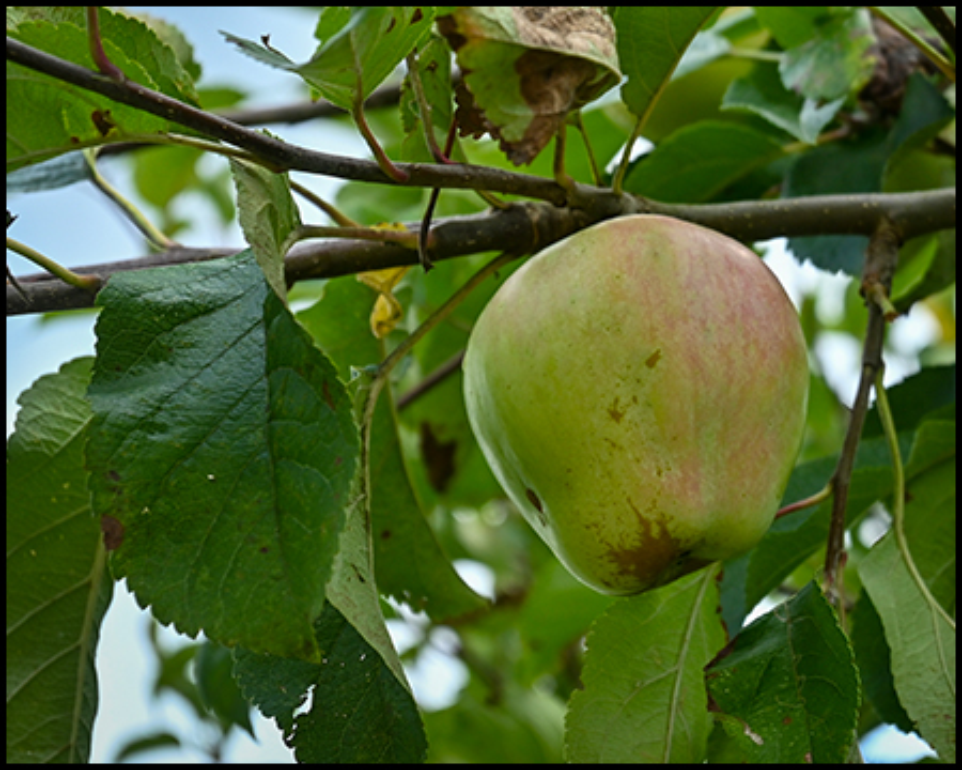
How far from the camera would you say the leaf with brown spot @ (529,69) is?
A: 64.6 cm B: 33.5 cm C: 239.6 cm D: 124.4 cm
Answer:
B
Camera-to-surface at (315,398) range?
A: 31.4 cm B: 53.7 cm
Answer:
A
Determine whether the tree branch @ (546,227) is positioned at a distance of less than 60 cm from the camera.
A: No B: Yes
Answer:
B
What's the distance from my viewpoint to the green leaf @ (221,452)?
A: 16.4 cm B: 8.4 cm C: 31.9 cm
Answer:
C
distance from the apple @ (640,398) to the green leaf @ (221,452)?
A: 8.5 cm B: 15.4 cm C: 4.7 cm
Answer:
A
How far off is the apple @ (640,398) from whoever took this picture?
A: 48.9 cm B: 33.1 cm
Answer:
B
